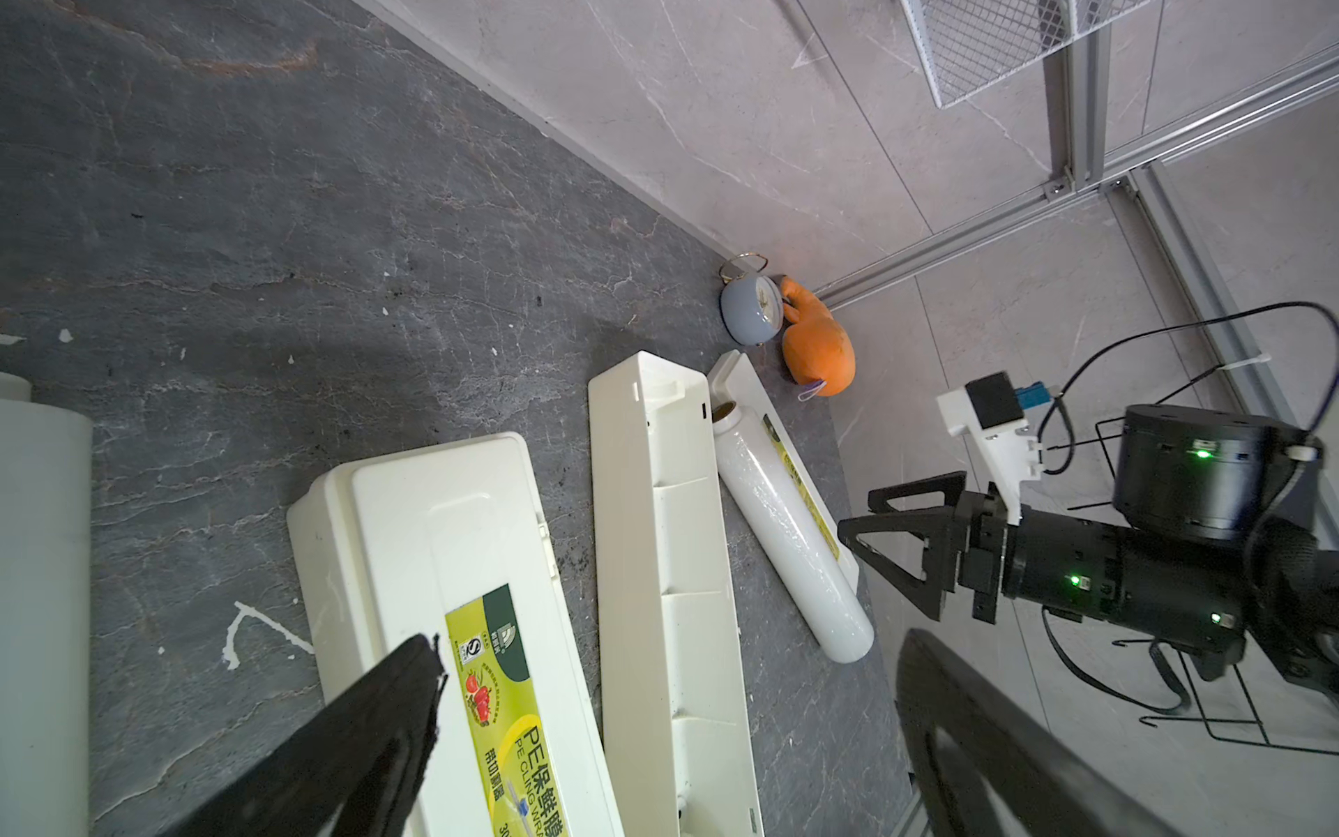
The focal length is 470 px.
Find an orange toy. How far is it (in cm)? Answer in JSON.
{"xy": [816, 344], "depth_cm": 68.2}
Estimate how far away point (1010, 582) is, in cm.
28.8
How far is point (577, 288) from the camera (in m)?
0.420
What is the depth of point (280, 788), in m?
0.060
